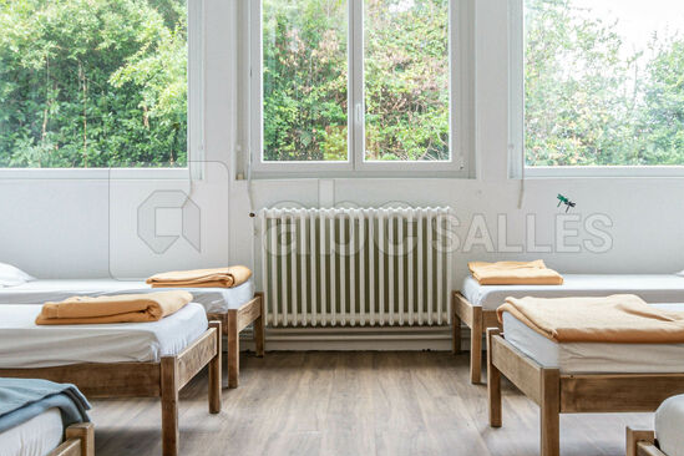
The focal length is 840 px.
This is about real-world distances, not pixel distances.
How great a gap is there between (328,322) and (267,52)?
65.2 inches

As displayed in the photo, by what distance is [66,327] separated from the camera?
2771mm

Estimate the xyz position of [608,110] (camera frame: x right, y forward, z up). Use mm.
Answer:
(1616, 5032, 713)

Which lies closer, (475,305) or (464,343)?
(475,305)

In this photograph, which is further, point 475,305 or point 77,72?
point 77,72

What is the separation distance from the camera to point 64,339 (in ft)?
8.83

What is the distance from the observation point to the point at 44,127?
507 centimetres

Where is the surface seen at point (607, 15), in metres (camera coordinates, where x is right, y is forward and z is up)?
(1.61, 5.04, 1.29)

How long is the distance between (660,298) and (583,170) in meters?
1.42

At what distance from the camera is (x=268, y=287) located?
16.0 ft

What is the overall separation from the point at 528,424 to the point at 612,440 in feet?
1.14

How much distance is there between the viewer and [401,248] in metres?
4.80

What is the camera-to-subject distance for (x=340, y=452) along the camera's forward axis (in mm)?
2878

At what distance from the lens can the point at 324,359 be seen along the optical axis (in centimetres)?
469

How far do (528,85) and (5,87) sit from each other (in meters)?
3.15

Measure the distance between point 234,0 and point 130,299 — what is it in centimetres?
261

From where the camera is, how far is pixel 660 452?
163cm

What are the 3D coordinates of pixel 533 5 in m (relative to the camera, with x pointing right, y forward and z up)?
(1.16, 5.01, 1.34)

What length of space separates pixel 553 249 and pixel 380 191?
3.55 ft

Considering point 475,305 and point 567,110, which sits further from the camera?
point 567,110

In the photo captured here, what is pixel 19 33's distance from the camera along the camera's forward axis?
5.08 metres
